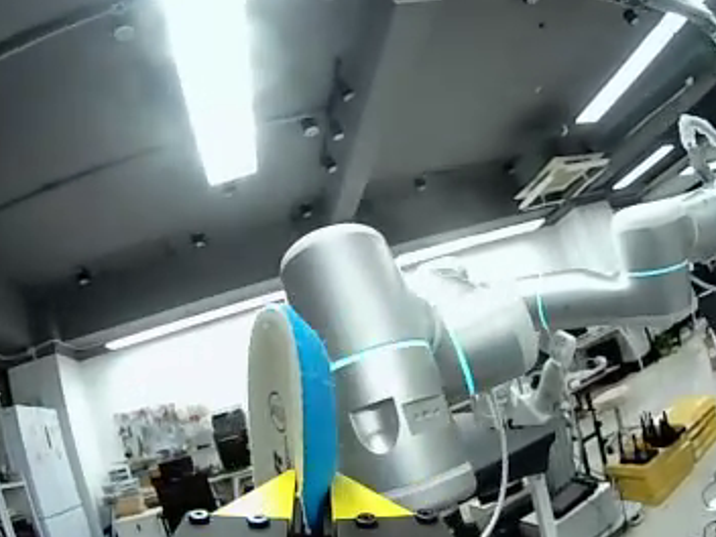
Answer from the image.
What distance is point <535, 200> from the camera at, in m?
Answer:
About 5.474 metres from the camera.
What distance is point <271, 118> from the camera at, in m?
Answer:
About 3.272 metres from the camera.
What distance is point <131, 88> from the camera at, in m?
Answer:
About 2.347 metres from the camera.
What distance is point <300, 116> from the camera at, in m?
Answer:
About 3.375 metres from the camera.
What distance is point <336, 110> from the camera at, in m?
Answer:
About 3.372 metres from the camera.
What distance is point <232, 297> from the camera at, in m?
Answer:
About 4.673 metres from the camera.
